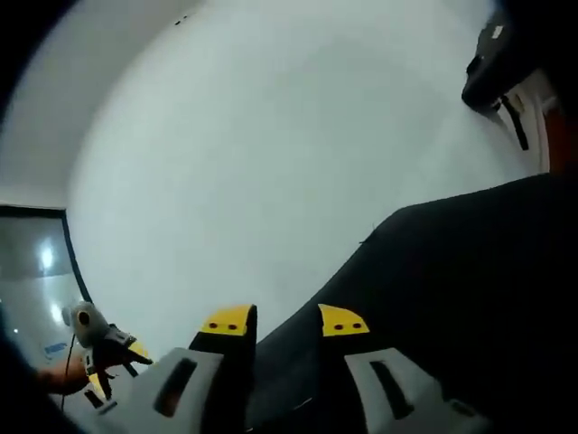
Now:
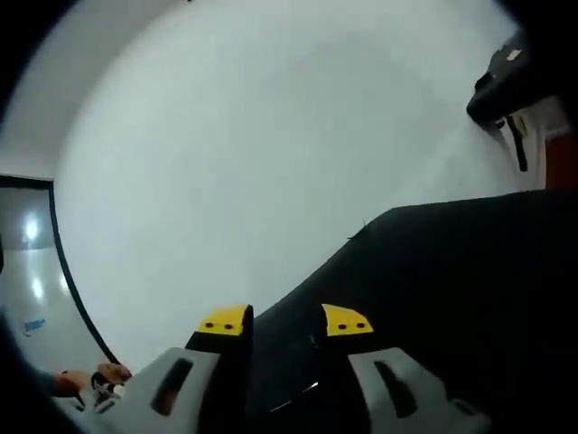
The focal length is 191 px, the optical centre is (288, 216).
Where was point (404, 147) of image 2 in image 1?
[405, 146]
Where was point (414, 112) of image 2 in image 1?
[411, 109]
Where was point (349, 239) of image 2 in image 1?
[361, 243]
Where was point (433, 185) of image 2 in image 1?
[438, 180]
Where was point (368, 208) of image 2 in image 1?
[378, 210]
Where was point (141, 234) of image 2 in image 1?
[161, 256]
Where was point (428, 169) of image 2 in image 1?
[431, 164]
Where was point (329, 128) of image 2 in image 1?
[331, 138]
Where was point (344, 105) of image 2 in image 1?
[343, 113]
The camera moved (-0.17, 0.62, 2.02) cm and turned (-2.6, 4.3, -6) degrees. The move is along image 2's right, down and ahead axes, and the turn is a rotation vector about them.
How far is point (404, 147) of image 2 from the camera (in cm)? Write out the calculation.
Same point in image 1: (405, 146)
Lens distortion: too large to triangulate
Estimated depth: about 38.6 cm
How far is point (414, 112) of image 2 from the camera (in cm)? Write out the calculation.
Same point in image 1: (411, 109)
Lens distortion: too large to triangulate
Estimated depth: about 38.0 cm
